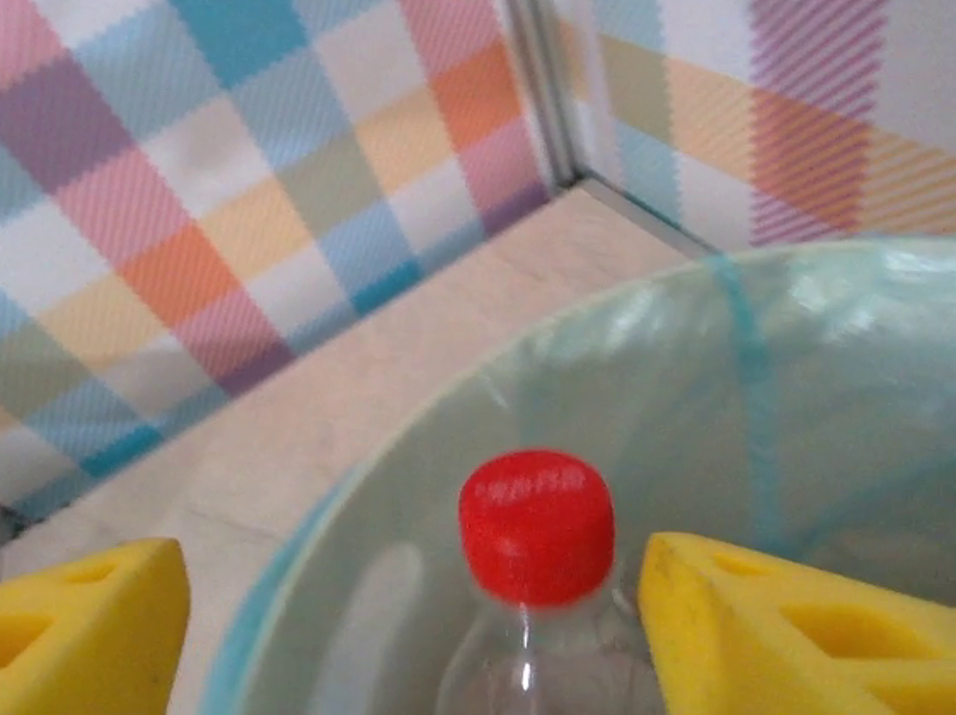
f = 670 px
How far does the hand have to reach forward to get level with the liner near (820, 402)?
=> 100 mm
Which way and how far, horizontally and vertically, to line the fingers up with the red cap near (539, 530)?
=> Right 18 mm; up 3 mm
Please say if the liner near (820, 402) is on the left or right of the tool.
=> Right
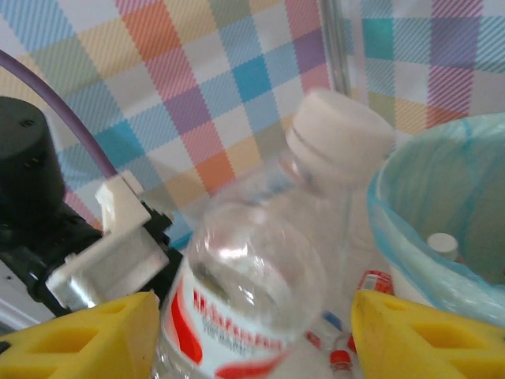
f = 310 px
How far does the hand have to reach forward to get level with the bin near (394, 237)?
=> 162 mm
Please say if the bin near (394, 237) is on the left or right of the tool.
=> Right
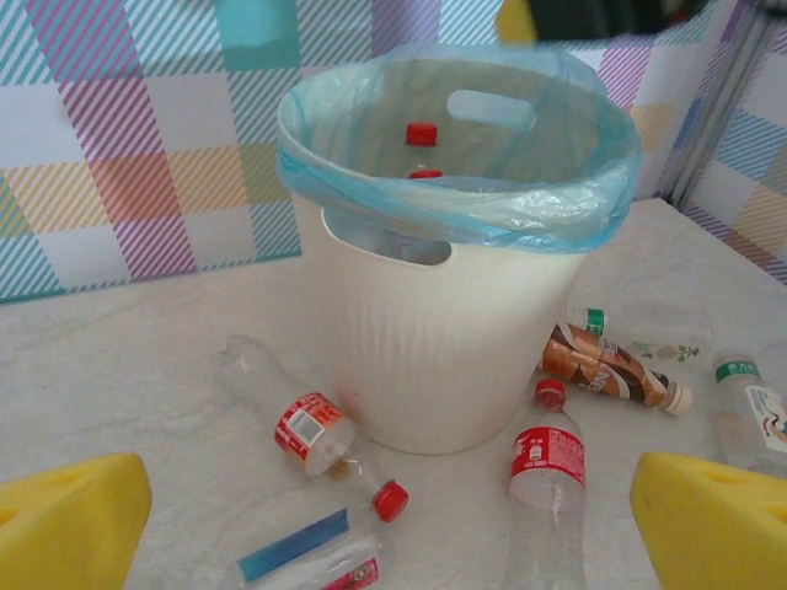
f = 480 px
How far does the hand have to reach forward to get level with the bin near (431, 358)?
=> 239 mm
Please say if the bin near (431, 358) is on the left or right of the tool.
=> Right
